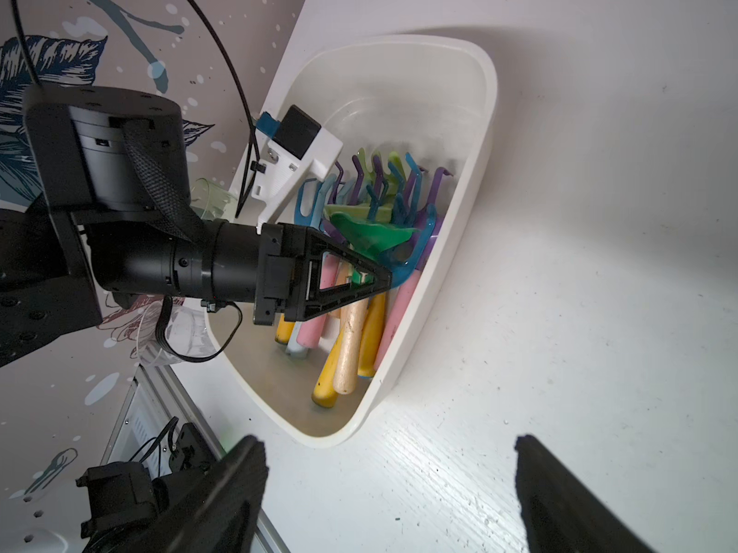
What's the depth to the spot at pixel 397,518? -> The depth of the spot at pixel 397,518 is 0.289 m.
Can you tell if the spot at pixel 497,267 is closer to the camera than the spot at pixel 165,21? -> yes
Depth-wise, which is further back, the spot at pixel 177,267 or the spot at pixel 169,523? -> Of the spot at pixel 177,267 and the spot at pixel 169,523, the one farther from the camera is the spot at pixel 177,267.
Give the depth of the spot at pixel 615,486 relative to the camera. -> From where the picture was taken, the spot at pixel 615,486 is about 0.209 m away.
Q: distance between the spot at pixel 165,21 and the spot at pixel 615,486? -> The spot at pixel 165,21 and the spot at pixel 615,486 sit about 0.732 m from each other.
